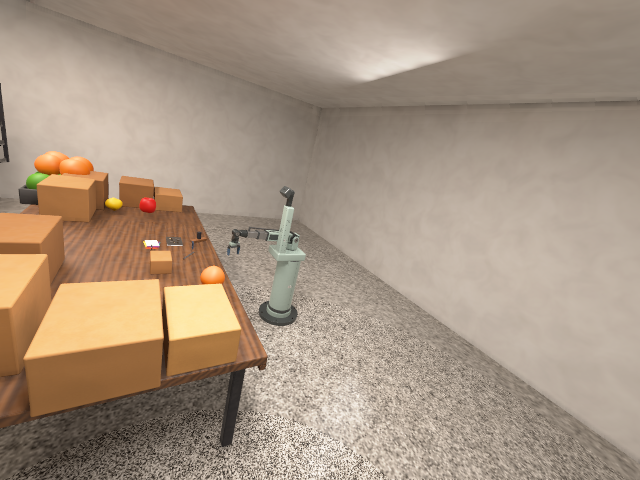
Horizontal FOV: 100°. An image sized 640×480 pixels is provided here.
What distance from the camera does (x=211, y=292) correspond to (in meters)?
1.638

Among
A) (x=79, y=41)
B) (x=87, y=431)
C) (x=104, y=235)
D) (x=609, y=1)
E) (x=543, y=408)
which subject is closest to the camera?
(x=609, y=1)

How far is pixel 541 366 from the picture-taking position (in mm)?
3048

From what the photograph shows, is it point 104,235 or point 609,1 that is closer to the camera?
point 609,1

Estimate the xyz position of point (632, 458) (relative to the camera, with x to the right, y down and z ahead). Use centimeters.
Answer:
(289.1, 202.2, 247.3)

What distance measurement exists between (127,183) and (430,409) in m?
4.122

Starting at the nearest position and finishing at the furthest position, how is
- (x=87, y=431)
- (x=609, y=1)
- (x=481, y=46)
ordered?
(x=609, y=1)
(x=87, y=431)
(x=481, y=46)

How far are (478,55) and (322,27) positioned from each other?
1.465m

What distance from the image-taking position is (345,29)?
2513 millimetres

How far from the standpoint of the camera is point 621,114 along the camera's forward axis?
8.486ft

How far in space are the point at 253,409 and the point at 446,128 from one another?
14.374 ft

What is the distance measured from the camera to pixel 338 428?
2.090 m

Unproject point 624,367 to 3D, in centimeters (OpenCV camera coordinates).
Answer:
(288.0, 120.6, 252.8)

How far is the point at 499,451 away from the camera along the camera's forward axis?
7.301 ft

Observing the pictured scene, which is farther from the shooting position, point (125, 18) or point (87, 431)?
point (125, 18)

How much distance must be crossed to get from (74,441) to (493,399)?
11.552ft

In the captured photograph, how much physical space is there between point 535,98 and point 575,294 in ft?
7.242

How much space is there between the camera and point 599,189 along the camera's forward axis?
269.8 cm

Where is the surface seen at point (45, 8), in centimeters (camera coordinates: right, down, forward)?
(-425.3, -358.6, 414.0)

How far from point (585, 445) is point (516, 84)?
140.91 inches

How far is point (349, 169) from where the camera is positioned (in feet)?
19.673

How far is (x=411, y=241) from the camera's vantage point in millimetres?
4565

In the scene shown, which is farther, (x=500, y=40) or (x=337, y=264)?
(x=337, y=264)
